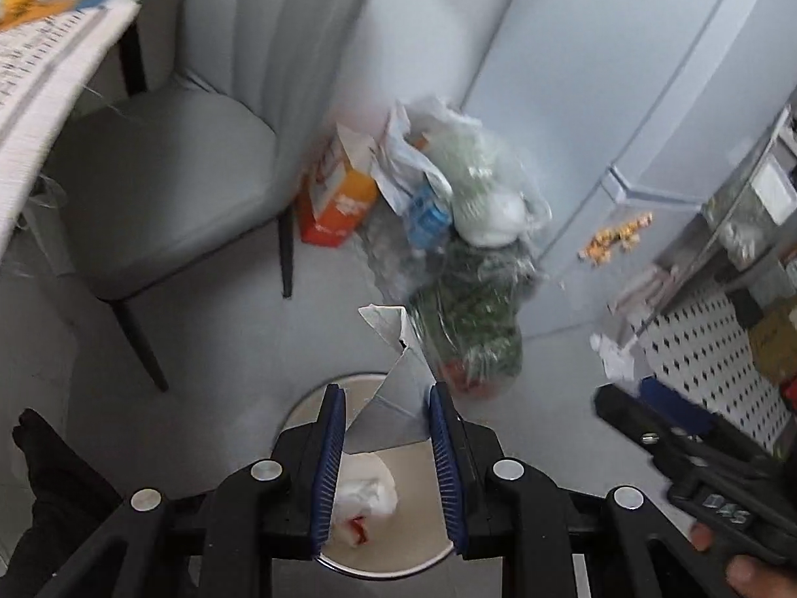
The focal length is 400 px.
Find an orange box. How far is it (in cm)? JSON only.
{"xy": [339, 192], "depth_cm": 96.9}
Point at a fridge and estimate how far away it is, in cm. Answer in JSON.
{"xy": [633, 77], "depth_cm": 54.7}
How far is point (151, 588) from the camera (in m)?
0.046
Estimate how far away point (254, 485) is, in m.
0.073
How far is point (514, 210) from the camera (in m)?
0.783
